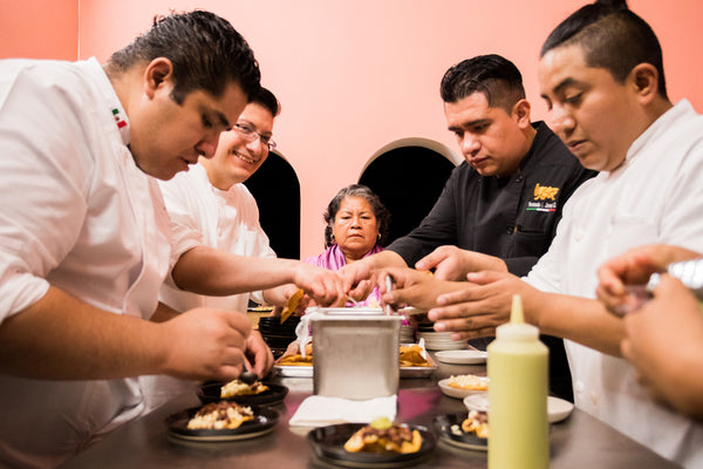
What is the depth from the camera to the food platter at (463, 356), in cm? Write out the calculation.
Edge pixels: (434, 356), (487, 356)
Physical size across the line of sight: about 18.0 cm
Apparent size = 487 - 434 = 53 px
Focal length: about 550 px
Distance from the camera = focal length * physical size / apparent size = 550 * 18.0 / 53 = 186.8 cm
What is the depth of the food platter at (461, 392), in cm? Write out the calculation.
Edge pixels: (437, 383), (487, 379)
Physical size across the line of sight: about 12.2 cm
Apparent size = sqrt((487 - 437)^2 + (383 - 379)^2) = 50 px
Distance from the camera = focal length * physical size / apparent size = 550 * 12.2 / 50 = 134.2 cm
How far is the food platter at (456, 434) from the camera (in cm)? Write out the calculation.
Edge pixels: (436, 432), (487, 438)
Physical size across the line of sight: about 9.3 cm
Apparent size = sqrt((487 - 436)^2 + (438 - 432)^2) = 51 px
Distance from the camera = focal length * physical size / apparent size = 550 * 9.3 / 51 = 100.3 cm
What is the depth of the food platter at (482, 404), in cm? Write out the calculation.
Edge pixels: (463, 398), (570, 415)
Physical size across the line of sight: about 23.0 cm
Apparent size = sqrt((570 - 463)^2 + (415 - 398)^2) = 108 px
Distance from the camera = focal length * physical size / apparent size = 550 * 23.0 / 108 = 117.1 cm
